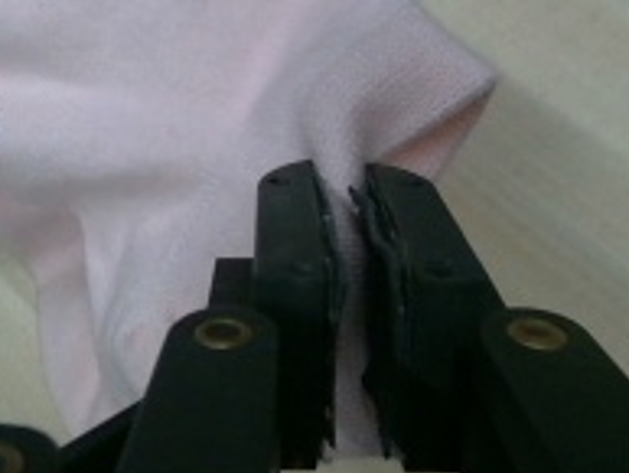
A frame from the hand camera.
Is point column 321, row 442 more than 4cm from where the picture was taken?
yes
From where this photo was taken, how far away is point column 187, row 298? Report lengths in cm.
about 10cm
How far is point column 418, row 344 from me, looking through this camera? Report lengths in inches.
about 3in
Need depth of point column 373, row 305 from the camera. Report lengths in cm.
about 9cm
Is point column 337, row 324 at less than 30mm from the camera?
no
